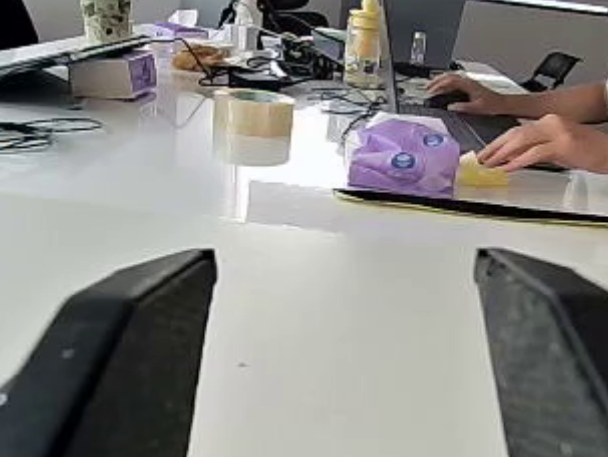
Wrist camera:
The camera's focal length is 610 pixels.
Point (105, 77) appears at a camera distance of 0.909 m.
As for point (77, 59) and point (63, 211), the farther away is point (77, 59).
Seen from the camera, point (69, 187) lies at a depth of 0.586 m.
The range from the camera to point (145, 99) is 0.962 m.
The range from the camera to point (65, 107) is 0.860 m.
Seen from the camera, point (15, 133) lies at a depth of 0.722 m.
